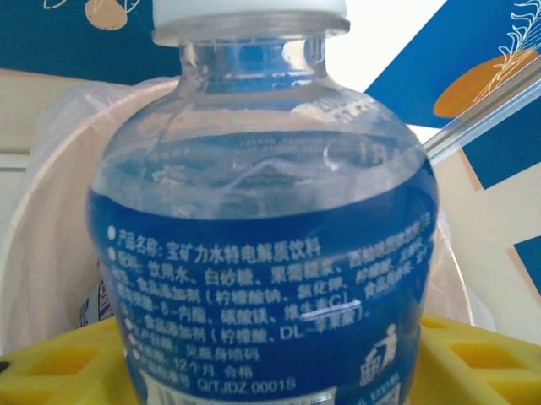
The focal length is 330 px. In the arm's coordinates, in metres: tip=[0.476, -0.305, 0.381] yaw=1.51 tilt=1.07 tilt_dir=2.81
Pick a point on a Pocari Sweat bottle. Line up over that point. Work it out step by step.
Pocari Sweat bottle: at (264, 200)
Going straight down, the gripper lands at: (276, 325)
Gap right in the picture: about -0.025 m
Gap up in the picture: about 0.009 m
Picture right, in the arm's axes = (cos(yaw), sin(yaw)) = (cos(1.51), sin(1.51)) = (0.061, 0.998)
Picture up, in the arm's axes = (-sin(yaw), cos(yaw)) = (-0.998, 0.061)
Move = gap right * picture right + gap up * picture up = -0.025 * (0.061, 0.998) + 0.009 * (-0.998, 0.061) = (-0.011, -0.024) m
Goal = tip + move = (0.476, -0.305) + (-0.011, -0.024) = (0.465, -0.329) m
Distance to move = sqrt((-0.011)^2 + (-0.024)^2) = 0.026 m
Lined up to begin with (within 0.02 m)? 0.026 >= 0.02, so no
